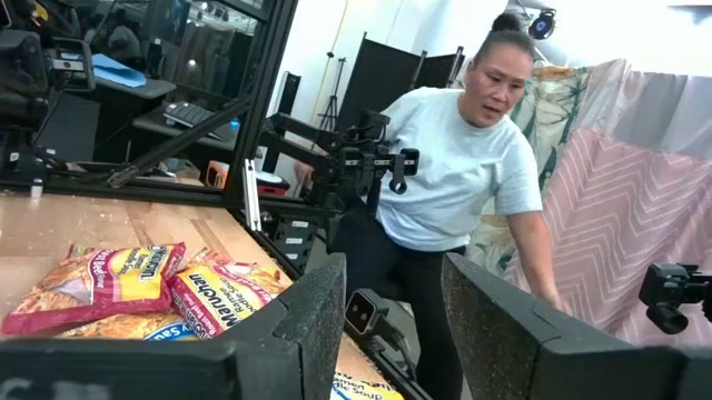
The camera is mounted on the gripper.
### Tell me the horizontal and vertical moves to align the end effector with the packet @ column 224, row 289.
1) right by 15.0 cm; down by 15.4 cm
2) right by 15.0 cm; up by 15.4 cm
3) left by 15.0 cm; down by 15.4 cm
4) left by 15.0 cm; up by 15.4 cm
3

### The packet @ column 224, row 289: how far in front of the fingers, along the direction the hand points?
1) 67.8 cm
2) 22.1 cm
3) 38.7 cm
2

